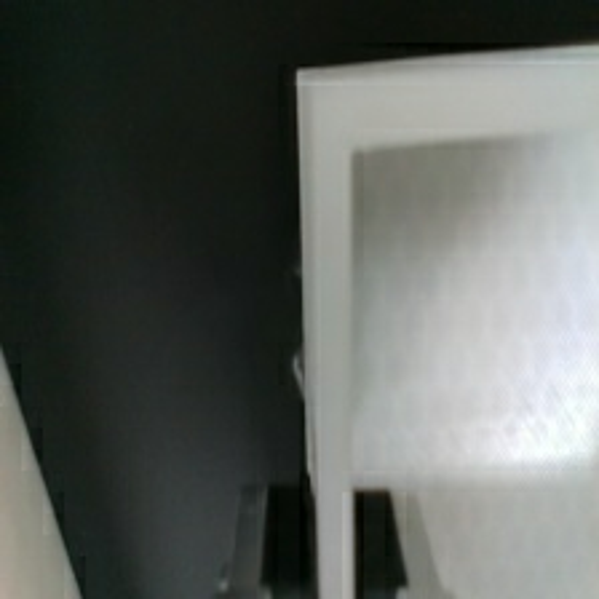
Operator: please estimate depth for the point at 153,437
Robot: Depth: 11.7 centimeters.
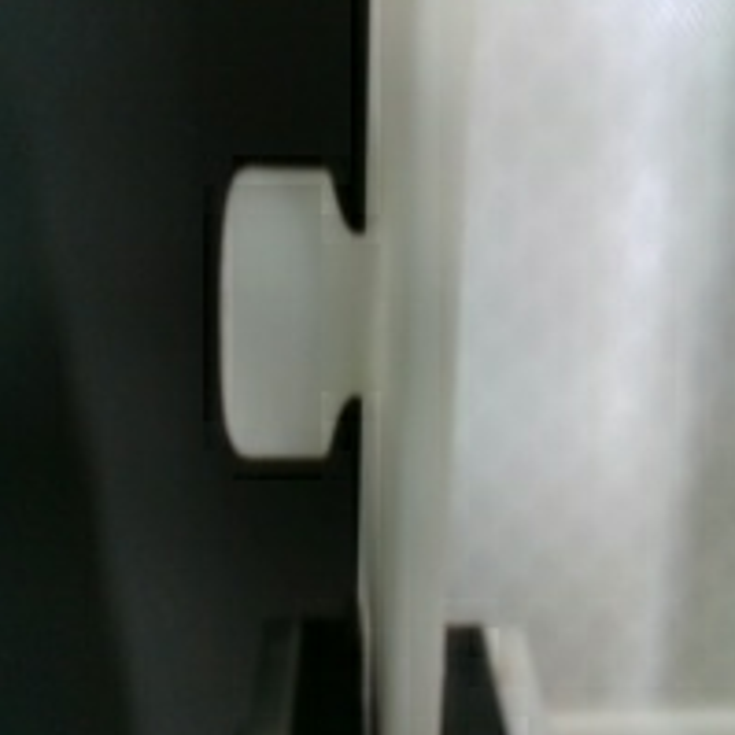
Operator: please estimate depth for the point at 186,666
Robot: Depth: 10.4 centimeters.
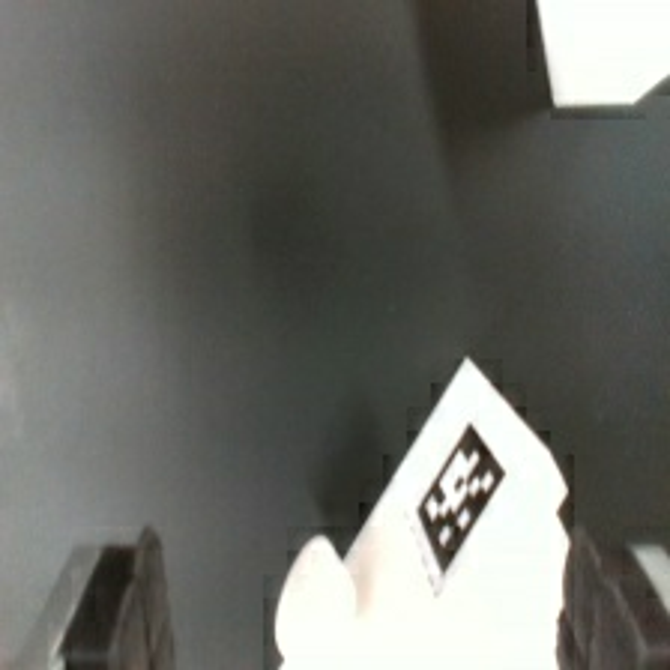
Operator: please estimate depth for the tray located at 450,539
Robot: Depth: 11.6 centimeters.
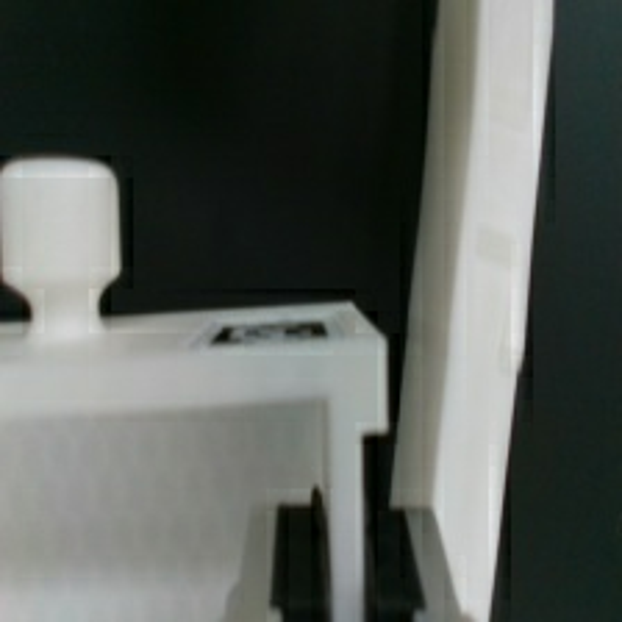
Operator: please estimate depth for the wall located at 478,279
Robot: Depth: 11.7 centimeters.
